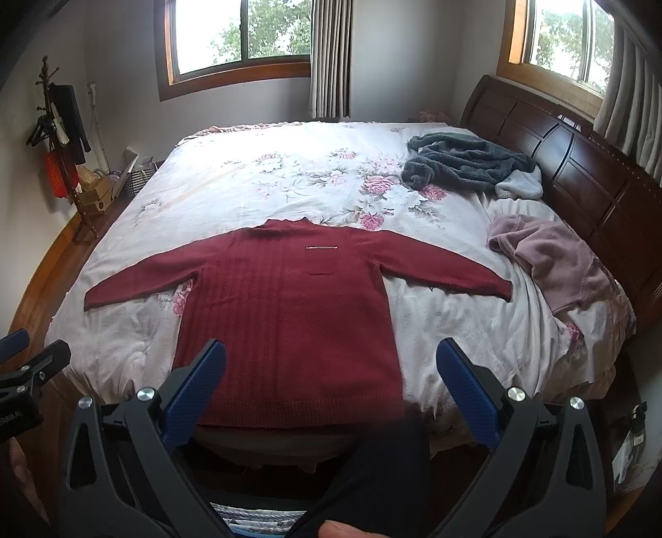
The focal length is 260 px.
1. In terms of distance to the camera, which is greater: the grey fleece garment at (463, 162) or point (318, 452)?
The grey fleece garment at (463, 162)
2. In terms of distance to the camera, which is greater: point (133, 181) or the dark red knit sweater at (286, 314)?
Point (133, 181)
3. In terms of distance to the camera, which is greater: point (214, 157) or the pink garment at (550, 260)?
Point (214, 157)
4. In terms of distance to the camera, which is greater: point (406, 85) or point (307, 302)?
Point (406, 85)
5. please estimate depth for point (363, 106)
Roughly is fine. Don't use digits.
One thousand seven hundred thirty-three millimetres
